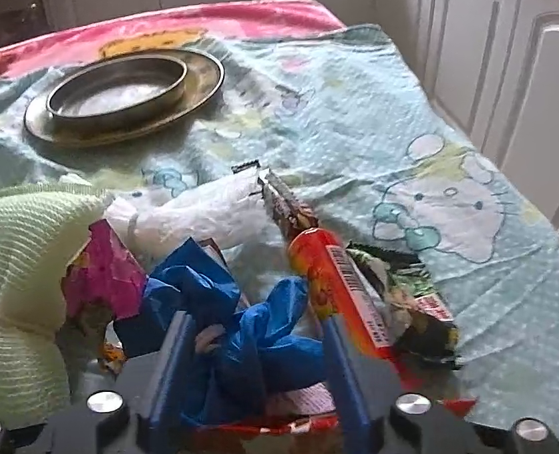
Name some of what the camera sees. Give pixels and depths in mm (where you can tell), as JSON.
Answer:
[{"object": "pink wrapper", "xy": [102, 277], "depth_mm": 124}, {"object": "crumpled blue plastic bag", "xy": [246, 340], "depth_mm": 131}, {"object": "red-orange snack wrapper", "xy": [346, 294], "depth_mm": 172}, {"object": "metal plate", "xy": [122, 97]}]

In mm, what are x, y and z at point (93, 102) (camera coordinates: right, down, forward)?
(-181, -123, 360)

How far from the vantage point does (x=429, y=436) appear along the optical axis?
0.221 feet

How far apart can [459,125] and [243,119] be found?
3.113 feet

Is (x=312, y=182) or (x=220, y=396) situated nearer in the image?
(x=220, y=396)

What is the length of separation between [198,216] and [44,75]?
356 mm

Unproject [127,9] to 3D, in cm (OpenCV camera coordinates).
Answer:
(-55.2, -80.8, 128.7)

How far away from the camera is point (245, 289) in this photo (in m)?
0.211

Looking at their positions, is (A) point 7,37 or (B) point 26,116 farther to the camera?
(A) point 7,37

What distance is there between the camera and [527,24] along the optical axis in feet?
2.252

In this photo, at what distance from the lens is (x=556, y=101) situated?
666mm

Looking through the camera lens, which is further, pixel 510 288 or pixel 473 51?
pixel 473 51

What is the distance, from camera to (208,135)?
0.303 m

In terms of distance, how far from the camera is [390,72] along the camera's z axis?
0.403 meters

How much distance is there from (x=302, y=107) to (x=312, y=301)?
206 millimetres

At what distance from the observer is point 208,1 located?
132.4 cm

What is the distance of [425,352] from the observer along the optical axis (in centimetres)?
15.8

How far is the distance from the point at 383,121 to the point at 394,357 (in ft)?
0.747
